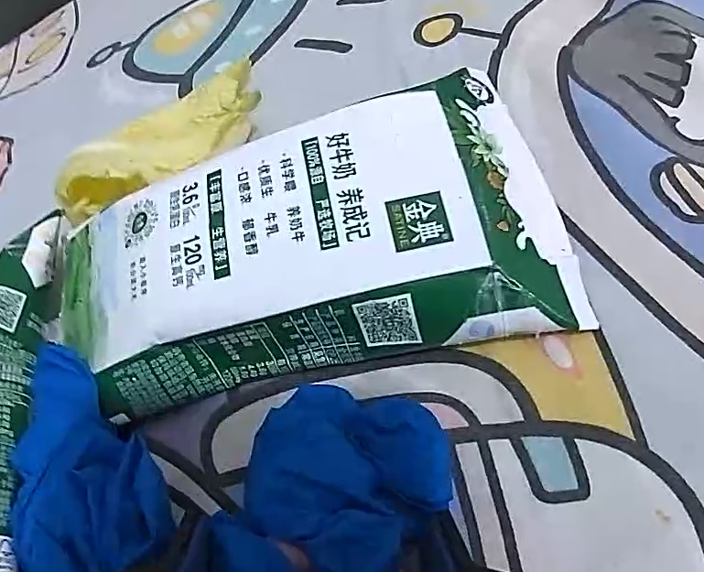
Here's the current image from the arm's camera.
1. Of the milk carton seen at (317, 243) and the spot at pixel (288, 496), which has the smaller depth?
The spot at pixel (288, 496).
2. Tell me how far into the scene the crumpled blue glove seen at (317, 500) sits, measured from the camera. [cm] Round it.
11 cm.
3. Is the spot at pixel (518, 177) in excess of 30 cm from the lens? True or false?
False.
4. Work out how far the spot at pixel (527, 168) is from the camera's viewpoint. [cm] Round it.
15 cm.
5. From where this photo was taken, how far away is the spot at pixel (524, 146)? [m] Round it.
0.15 m.
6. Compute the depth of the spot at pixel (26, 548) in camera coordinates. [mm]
113 mm.
